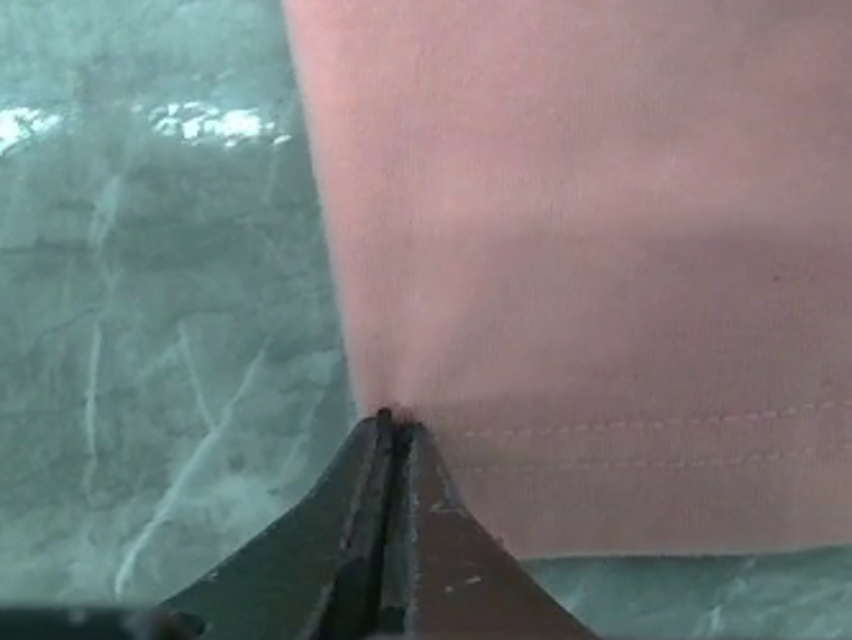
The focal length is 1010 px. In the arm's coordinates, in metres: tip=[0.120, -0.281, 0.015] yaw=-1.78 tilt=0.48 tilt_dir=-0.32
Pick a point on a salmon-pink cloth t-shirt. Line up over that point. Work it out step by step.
Salmon-pink cloth t-shirt: at (697, 90)
Going straight down, the gripper lands at: (399, 428)
Gap right in the image ≈ 0.040 m
Gap up in the image ≈ 0.051 m
Image right, in the arm's axes = (cos(yaw), sin(yaw)) = (cos(-1.78), sin(-1.78)) = (-0.208, -0.978)
Image up, in the arm's axes = (-sin(yaw), cos(yaw)) = (0.978, -0.208)
Move = gap right × image right + gap up × image up = 0.040 × (-0.208, -0.978) + 0.051 × (0.978, -0.208) = (0.042, -0.050) m
Goal = tip + move = (0.120, -0.281) + (0.042, -0.050) = (0.162, -0.331) m
Length of the move = √(0.042² + (-0.050)²) = 0.065 m
Lined up before the move (within 0.02 m)? 0.065 ≥ 0.02, so no
